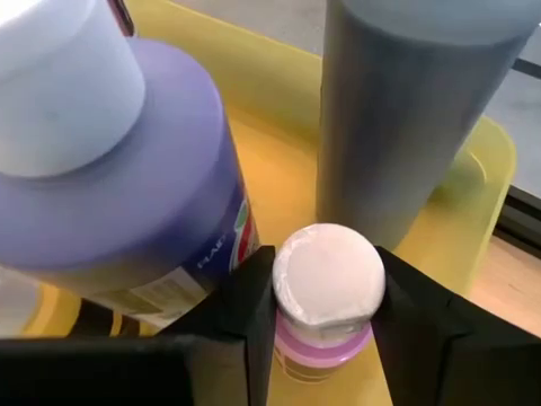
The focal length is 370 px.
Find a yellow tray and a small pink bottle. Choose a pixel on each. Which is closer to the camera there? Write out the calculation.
Yellow tray: at (427, 243), depth ≈ 19.0 cm
Small pink bottle: at (326, 294), depth ≈ 8.3 cm
Depths: 8.3 < 19.0
Closer to the camera: small pink bottle
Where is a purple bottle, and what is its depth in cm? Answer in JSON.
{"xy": [100, 181], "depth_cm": 5.6}
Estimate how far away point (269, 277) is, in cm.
8.4
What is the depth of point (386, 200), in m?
0.130
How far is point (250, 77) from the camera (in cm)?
20.0
